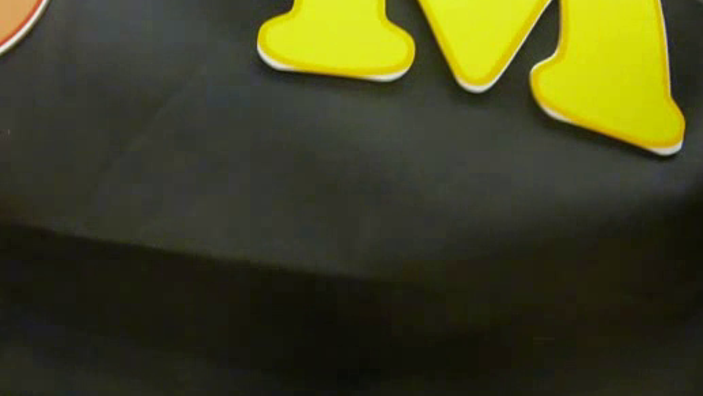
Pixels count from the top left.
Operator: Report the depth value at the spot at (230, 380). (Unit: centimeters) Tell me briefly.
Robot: In this image, the depth of the spot at (230, 380) is roughly 28.3 cm.
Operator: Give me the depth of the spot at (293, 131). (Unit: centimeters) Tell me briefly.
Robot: Relative to the camera, the spot at (293, 131) sits at a depth of 26.2 cm.
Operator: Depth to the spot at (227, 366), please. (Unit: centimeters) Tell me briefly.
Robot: The spot at (227, 366) has a depth from the camera of 28.0 cm.
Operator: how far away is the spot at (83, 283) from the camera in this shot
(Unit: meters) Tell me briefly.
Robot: Along the camera's viewing axis, the spot at (83, 283) is 0.257 m out.
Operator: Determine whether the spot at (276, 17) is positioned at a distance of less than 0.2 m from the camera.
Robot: no
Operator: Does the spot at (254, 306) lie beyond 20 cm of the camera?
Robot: yes
